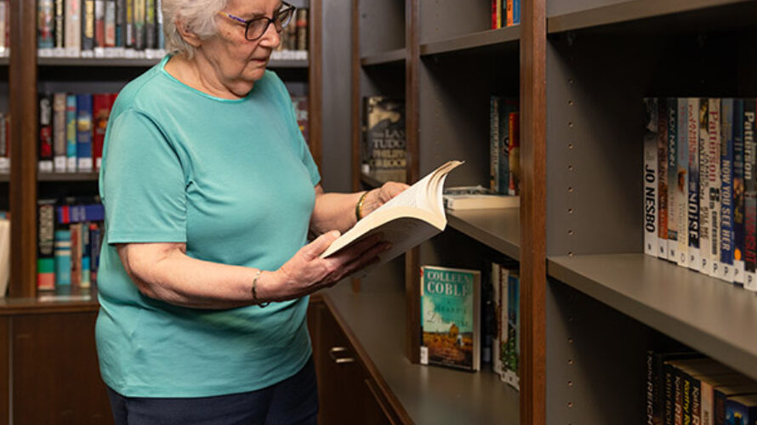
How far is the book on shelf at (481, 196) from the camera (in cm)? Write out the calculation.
Opposite edges: (443, 199), (518, 196)
True size ~ 16.8 cm
Size in pixels = sqrt((518 - 443)**2 + (199 - 196)**2) = 75 px
Focal length ~ 840 px
Depth = focal length * true size / size in pixels = 840 * 16.8 / 75 = 188.2 cm
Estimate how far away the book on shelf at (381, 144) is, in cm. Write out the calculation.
Opposite edges: (383, 95), (382, 182)
True size ~ 27.0 cm
Size in pixels = sqrt((383 - 382)**2 + (182 - 95)**2) = 87 px
Depth = focal length * true size / size in pixels = 840 * 27.0 / 87 = 260.7 cm
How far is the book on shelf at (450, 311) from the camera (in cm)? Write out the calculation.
Opposite edges: (450, 267), (450, 367)
True size ~ 23.8 cm
Size in pixels = 367 - 267 = 100 px
Depth = focal length * true size / size in pixels = 840 * 23.8 / 100 = 199.9 cm
